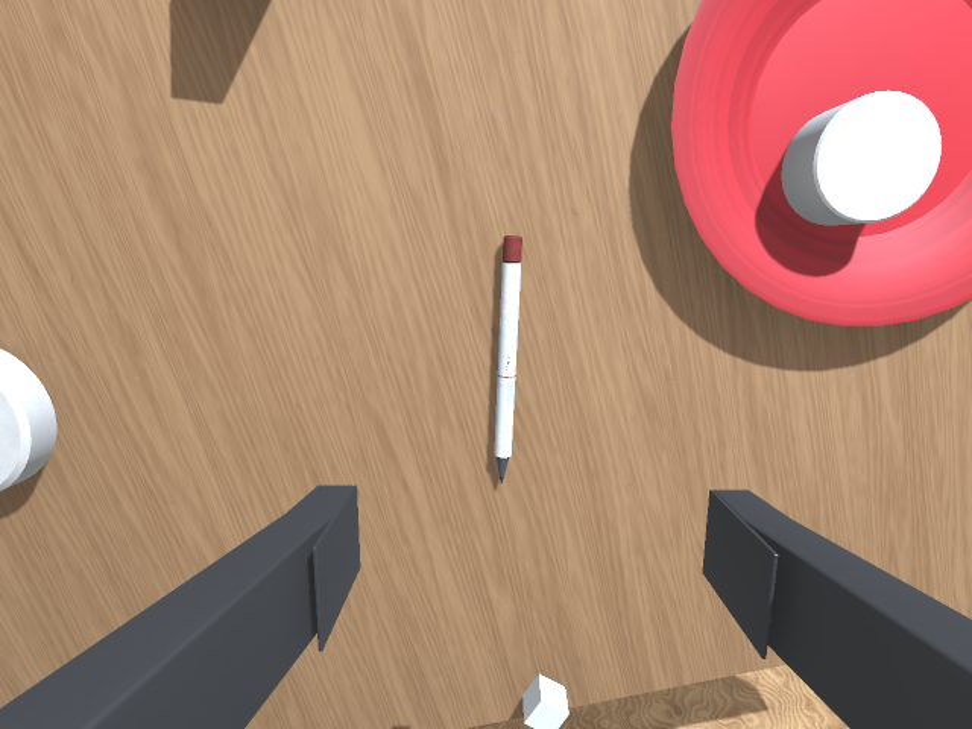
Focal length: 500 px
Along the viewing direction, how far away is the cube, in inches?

around 12.2 inches

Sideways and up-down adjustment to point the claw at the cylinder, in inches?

6.1 inches to the right; 4.5 inches up

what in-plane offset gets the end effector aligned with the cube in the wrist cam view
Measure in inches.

0.9 inches to the right; 7.7 inches down

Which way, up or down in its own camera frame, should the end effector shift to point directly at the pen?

up

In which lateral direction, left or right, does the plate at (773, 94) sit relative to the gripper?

right

